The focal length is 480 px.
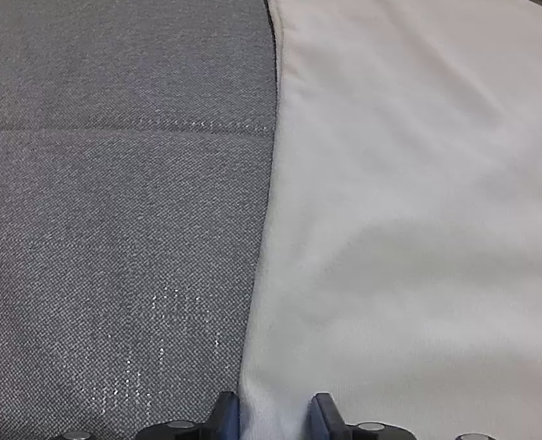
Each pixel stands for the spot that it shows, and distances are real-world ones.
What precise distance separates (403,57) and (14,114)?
20.2cm

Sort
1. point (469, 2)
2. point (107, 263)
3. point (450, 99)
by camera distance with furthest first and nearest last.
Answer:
point (469, 2)
point (450, 99)
point (107, 263)

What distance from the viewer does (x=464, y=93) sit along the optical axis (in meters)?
0.24

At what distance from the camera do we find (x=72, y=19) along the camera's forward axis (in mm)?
235

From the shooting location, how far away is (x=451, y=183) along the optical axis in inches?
8.32

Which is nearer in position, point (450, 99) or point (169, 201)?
point (169, 201)

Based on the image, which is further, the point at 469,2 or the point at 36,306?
the point at 469,2

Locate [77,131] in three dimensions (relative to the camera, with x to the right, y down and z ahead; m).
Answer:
(-0.086, -0.042, 0.201)

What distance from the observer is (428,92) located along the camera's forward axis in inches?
9.34

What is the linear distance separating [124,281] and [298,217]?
72 mm

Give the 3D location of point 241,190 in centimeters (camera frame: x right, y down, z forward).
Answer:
(-1.2, -1.2, 19.7)

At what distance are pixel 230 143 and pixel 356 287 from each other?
82 mm

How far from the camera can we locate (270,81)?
226mm

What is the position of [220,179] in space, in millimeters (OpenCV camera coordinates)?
(-21, -17, 198)

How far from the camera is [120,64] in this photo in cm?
22.2

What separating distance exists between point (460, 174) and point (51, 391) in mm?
199

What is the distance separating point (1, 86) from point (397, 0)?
0.765 ft

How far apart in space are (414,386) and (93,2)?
255mm

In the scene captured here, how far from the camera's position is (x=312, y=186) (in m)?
0.20

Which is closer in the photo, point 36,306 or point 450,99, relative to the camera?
point 36,306

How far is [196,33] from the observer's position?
23.7 centimetres

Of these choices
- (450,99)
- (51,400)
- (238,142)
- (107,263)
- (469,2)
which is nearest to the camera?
(51,400)

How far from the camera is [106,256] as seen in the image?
0.18m
